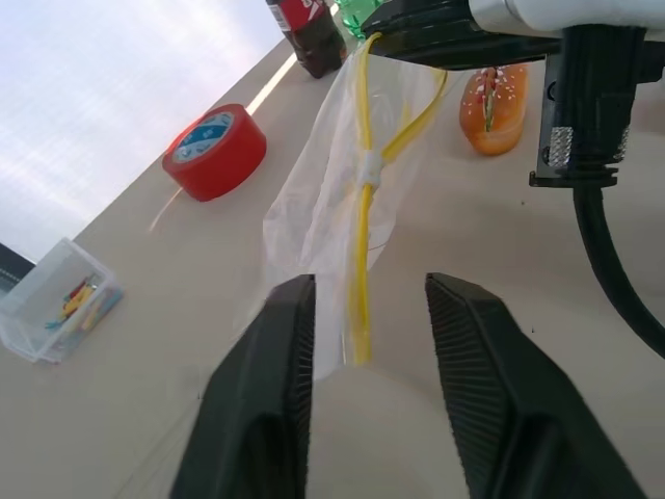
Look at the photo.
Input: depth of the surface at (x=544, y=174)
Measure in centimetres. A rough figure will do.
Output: 12 cm from the camera.
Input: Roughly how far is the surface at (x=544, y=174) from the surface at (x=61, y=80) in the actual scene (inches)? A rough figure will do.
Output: 31 in
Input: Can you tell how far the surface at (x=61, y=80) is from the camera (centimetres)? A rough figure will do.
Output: 66 cm.
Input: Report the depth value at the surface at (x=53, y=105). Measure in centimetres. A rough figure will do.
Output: 66 cm from the camera.
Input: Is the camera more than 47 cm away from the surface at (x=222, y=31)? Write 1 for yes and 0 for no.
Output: 1
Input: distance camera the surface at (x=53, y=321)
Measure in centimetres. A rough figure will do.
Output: 41 cm, roughly.
